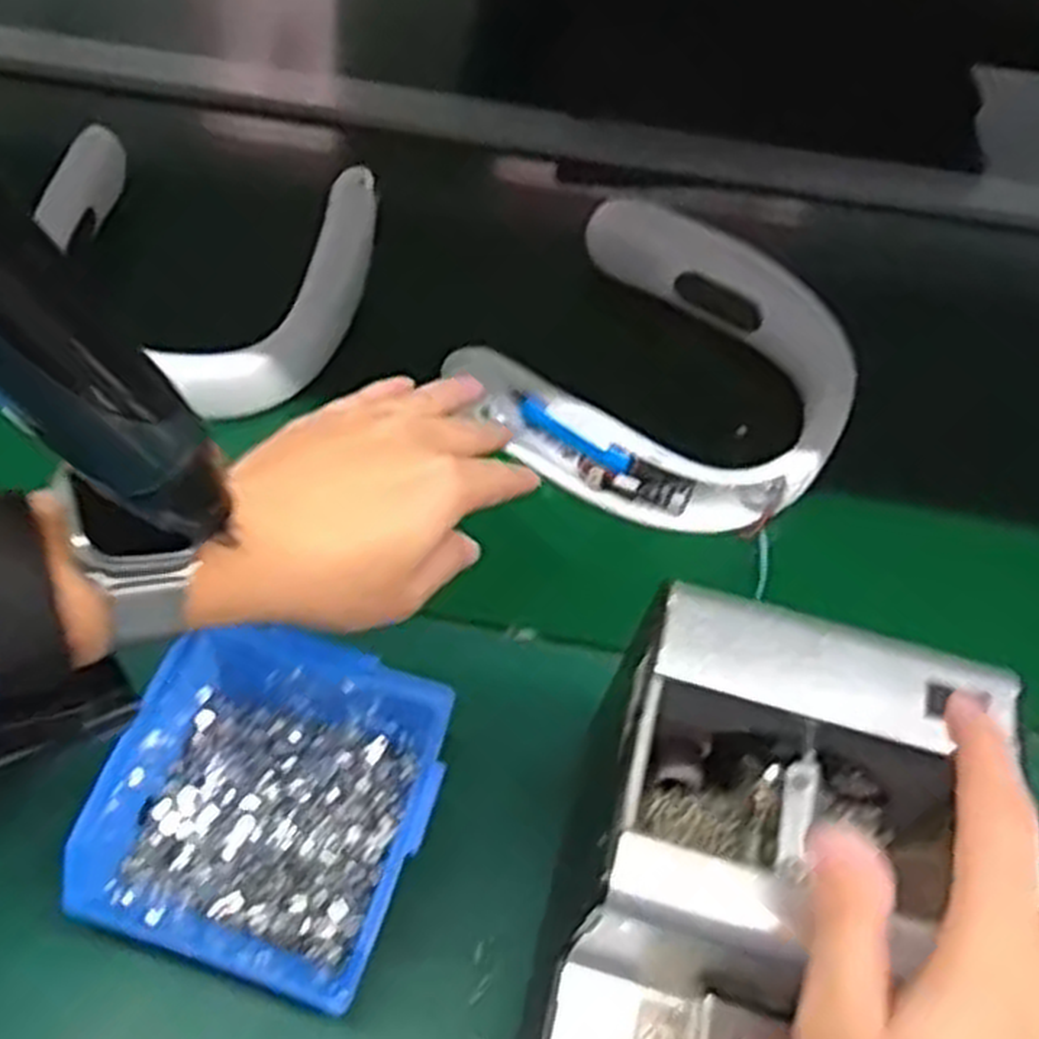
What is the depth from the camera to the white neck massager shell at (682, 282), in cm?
61.7
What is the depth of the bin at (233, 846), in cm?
45.2
